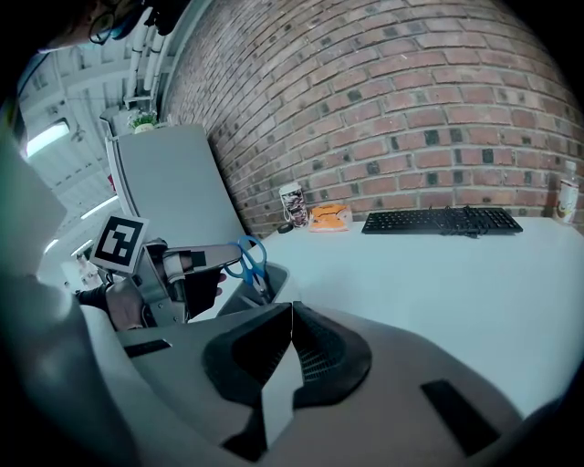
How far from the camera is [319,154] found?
1.441 feet

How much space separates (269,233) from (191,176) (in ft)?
1.78

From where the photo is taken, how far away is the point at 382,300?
17.9 cm

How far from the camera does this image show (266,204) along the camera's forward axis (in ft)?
2.34

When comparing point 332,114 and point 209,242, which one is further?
point 209,242

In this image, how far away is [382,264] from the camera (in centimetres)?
24.3

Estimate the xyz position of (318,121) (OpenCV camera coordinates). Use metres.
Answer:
(0.082, -0.379, 0.380)

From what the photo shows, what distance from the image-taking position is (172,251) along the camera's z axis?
137mm

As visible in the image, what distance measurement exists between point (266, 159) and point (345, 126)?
0.36 meters

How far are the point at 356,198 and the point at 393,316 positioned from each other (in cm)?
38.9

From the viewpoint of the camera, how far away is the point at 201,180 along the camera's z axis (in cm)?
63.5

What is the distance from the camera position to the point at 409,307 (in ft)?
0.49

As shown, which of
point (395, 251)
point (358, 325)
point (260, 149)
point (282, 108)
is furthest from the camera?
point (260, 149)

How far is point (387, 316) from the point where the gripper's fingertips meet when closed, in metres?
0.16

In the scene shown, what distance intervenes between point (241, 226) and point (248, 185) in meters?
0.26

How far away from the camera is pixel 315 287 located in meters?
0.26

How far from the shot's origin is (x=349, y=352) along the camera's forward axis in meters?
0.05

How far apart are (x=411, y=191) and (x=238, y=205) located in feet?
2.96

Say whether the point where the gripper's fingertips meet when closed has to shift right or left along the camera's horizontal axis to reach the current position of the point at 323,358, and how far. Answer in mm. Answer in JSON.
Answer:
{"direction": "right", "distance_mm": 25}

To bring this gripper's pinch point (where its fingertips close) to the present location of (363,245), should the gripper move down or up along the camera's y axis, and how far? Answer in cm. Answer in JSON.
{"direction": "up", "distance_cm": 2.8}

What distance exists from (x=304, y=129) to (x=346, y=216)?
34.2 centimetres

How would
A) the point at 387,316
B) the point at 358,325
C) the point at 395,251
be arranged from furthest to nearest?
the point at 395,251 > the point at 387,316 > the point at 358,325

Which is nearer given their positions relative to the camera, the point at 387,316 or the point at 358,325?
the point at 358,325

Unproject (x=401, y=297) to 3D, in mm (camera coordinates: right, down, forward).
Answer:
(165, 95, 167)

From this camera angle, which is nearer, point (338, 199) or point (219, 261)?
point (219, 261)

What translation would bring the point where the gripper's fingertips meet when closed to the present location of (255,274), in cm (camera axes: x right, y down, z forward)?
(-5.6, 1.0, 11.2)

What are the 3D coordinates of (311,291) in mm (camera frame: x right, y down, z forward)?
(35, 108, 253)
